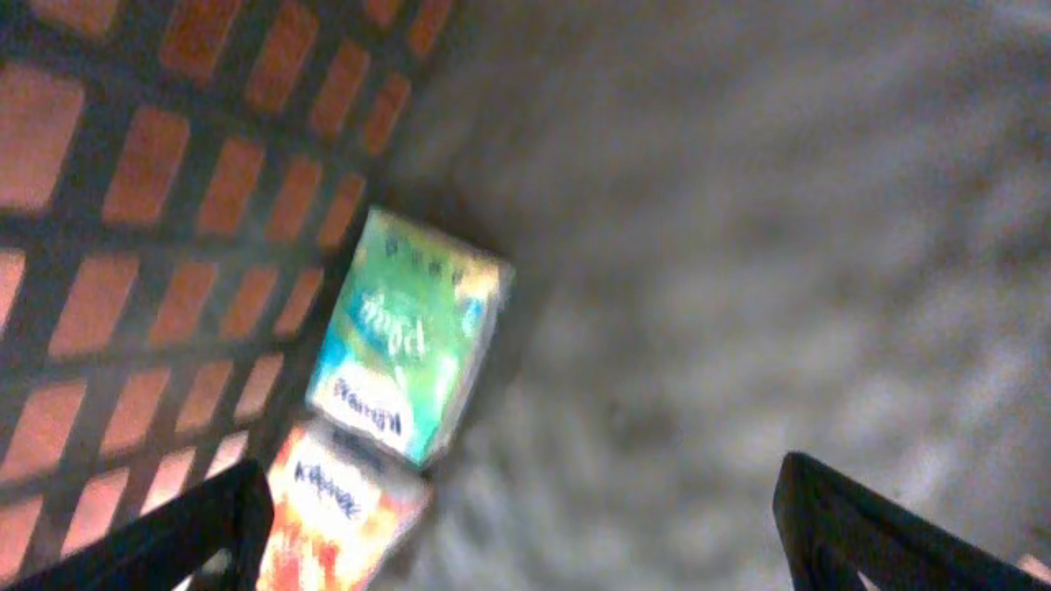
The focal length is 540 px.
The object referred to as the teal pack seen at (424, 286) is roughly 74 mm long.
The breadth of the teal pack seen at (424, 286) is about 53 mm.
Relative to the camera, the teal pack seen at (424, 286) sits at a depth of 173 mm.
From the viewpoint of this photo, the small printed pack seen at (352, 501) is 187 mm away.
